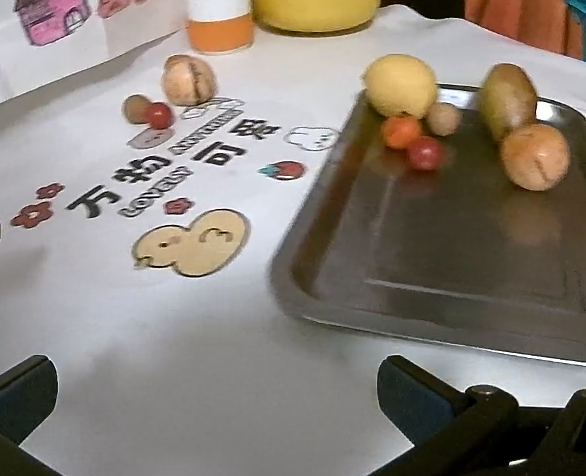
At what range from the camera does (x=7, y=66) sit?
376 millimetres

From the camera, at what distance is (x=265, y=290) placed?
0.253 meters

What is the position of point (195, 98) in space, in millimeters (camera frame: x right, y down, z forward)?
(-86, -127, 431)

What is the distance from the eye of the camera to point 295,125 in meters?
0.403

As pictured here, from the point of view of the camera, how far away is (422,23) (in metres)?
0.647

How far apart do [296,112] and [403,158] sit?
0.384 ft

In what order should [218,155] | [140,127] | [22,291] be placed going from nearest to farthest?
[22,291] < [218,155] < [140,127]

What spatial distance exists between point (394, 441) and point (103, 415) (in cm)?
12.3

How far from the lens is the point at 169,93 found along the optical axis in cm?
43.3

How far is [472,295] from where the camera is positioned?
0.239 meters

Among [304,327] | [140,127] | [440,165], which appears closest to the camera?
[304,327]

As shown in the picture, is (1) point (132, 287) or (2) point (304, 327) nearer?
(2) point (304, 327)

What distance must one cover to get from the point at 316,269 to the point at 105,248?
4.99 inches

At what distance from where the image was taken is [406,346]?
0.220m

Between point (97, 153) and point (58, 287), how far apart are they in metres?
0.159

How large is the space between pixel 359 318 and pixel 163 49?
46.0 centimetres

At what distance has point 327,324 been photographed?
0.764 ft

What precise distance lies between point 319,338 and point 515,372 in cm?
9.4

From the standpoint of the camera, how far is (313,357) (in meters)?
0.219

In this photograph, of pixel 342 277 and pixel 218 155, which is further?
pixel 218 155

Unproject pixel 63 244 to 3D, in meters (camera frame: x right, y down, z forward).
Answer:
(-0.142, 0.004, 0.287)

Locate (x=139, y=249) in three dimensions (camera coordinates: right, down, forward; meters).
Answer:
(-0.089, 0.007, 0.281)

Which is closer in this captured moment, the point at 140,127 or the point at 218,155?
the point at 218,155
